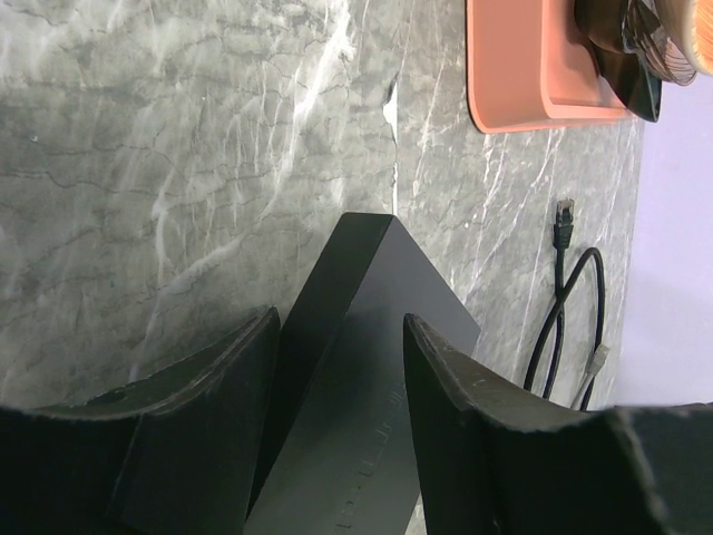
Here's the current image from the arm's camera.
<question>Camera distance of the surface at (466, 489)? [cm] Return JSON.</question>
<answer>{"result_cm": 6.7}</answer>
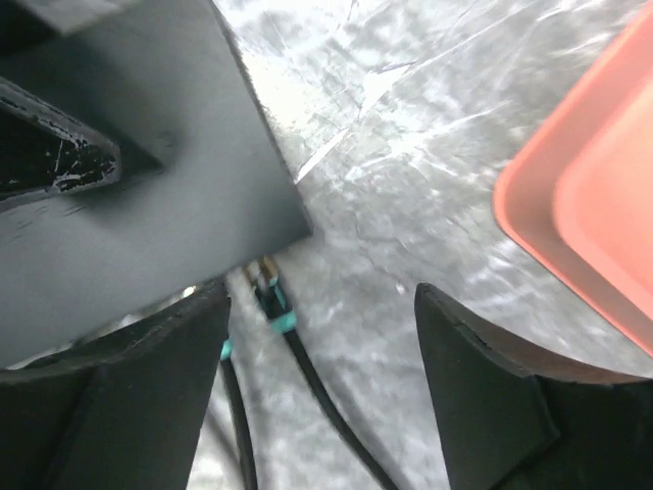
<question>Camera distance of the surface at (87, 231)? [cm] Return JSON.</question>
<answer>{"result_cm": 14.9}</answer>
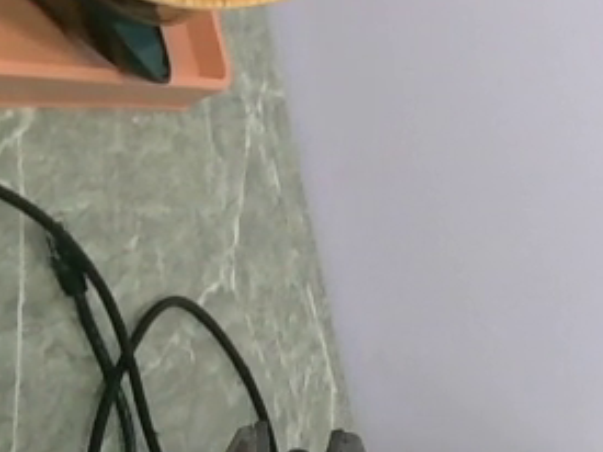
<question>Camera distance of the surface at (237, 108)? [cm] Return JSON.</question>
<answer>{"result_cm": 71.0}</answer>
